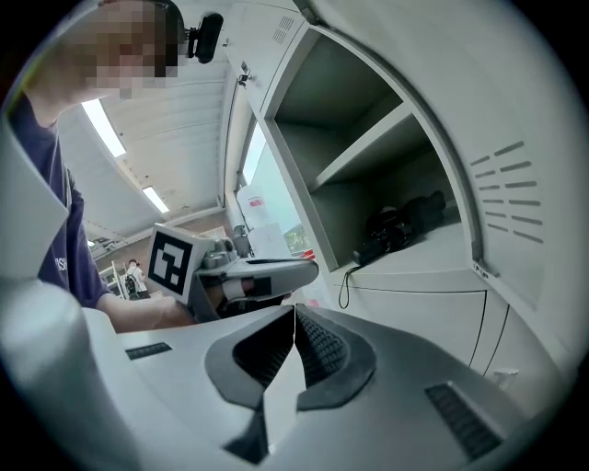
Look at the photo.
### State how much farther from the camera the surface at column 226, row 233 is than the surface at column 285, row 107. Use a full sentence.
The additional distance from the camera to the surface at column 226, row 233, beyond the surface at column 285, row 107, is 3.89 meters.

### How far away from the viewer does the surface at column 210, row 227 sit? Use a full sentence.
The image puts the surface at column 210, row 227 at a depth of 4.05 meters.

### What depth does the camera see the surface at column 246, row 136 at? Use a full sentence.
The depth of the surface at column 246, row 136 is 2.01 meters.

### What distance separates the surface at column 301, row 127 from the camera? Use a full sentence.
The z-distance from the camera to the surface at column 301, row 127 is 0.38 meters.

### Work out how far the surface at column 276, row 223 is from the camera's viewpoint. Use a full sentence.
The distance between the lens and the surface at column 276, row 223 is 1.39 meters.

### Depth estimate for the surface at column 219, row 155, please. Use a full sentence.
In this image, the depth of the surface at column 219, row 155 is roughly 2.35 meters.

